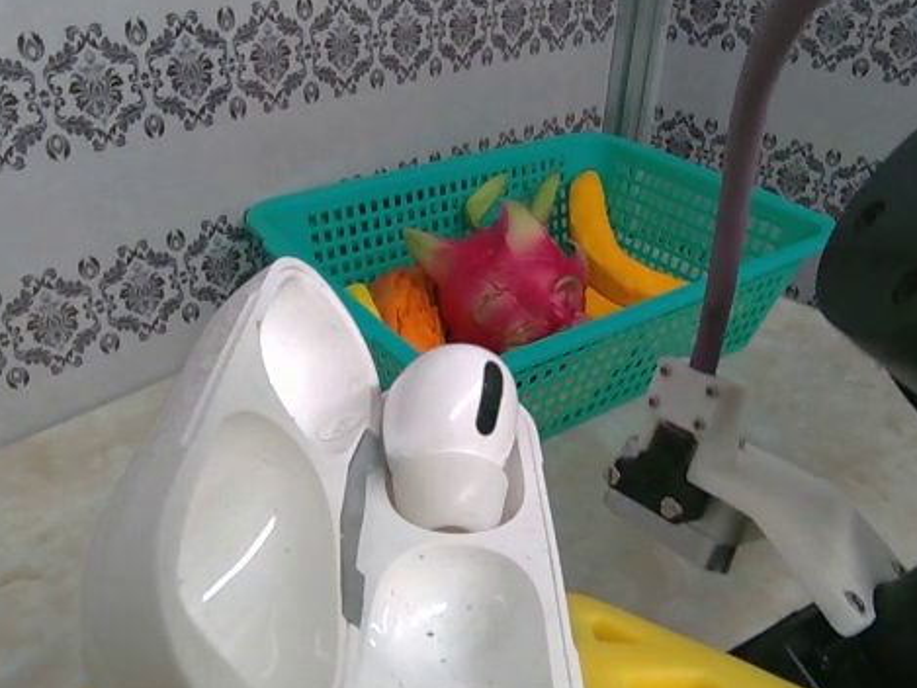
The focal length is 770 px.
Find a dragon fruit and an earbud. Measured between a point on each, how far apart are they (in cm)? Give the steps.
Dragon fruit: at (507, 284), depth: about 49.4 cm
Earbud: at (450, 409), depth: about 8.2 cm
Gap in the image plane: about 6.7 cm
Depth gap = 49.4 - 8.2 = 41.2 cm
Straight-line distance = sqrt(gap in the image plane^2 + depth gap^2) = sqrt(6.7^2 + 41.2^2) = 41.7 cm
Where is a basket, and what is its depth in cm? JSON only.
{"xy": [343, 229], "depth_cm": 58.5}
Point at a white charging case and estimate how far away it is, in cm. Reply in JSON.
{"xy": [278, 626], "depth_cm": 5.8}
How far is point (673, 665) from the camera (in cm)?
6.9
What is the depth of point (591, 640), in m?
0.073
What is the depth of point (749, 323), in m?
0.556
